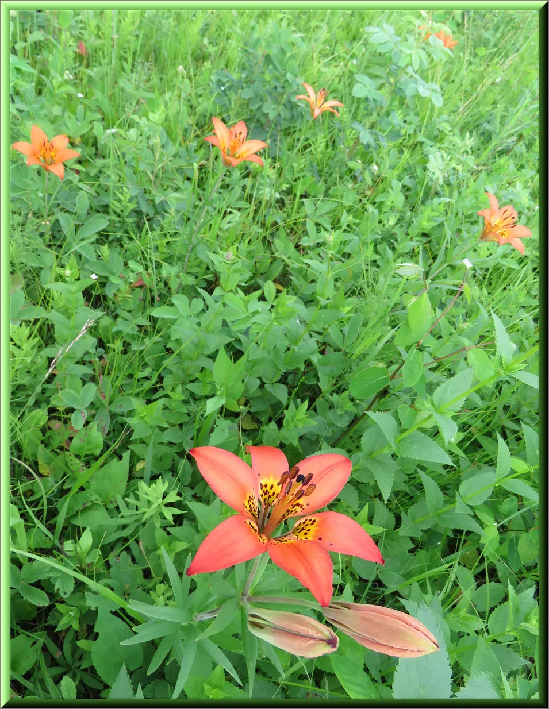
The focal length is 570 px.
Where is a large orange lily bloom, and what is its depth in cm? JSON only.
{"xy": [273, 508], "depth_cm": 25.3}
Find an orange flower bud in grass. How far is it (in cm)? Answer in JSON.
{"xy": [382, 629], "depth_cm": 23.0}
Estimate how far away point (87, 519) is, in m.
0.322
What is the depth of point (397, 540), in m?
0.344
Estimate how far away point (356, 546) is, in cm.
22.8
